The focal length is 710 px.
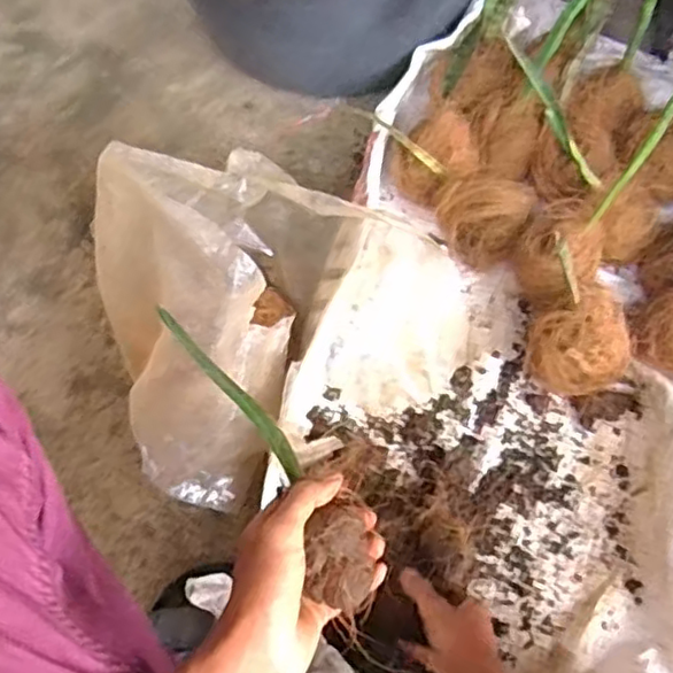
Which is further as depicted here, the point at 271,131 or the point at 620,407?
the point at 271,131

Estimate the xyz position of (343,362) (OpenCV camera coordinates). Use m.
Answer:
(0.008, 0.029, 0.786)

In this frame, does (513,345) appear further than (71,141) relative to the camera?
No

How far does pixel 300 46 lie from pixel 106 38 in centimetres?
32.0

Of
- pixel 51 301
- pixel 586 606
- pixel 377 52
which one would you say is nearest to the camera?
pixel 586 606

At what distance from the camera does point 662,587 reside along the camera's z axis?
0.67 m

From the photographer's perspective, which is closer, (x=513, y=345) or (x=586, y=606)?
(x=586, y=606)

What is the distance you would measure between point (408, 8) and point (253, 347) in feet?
1.22

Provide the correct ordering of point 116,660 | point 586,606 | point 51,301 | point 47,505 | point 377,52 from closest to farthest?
point 116,660
point 47,505
point 586,606
point 377,52
point 51,301

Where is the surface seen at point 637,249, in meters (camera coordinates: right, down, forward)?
(0.309, -0.089, 0.728)

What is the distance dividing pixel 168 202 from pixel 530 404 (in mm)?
425

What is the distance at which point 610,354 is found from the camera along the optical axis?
68.6 centimetres

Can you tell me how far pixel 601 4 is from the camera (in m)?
0.75

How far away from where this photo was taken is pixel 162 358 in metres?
0.67

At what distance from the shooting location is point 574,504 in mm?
724

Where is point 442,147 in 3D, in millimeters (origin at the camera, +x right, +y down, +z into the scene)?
(113, -201, 754)

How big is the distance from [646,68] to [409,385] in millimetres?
440

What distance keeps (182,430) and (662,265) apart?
1.661ft

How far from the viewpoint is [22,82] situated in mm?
917

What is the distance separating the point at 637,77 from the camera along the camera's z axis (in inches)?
30.91

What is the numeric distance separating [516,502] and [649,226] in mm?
314

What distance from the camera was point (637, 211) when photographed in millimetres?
718

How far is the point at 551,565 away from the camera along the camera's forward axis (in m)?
0.71
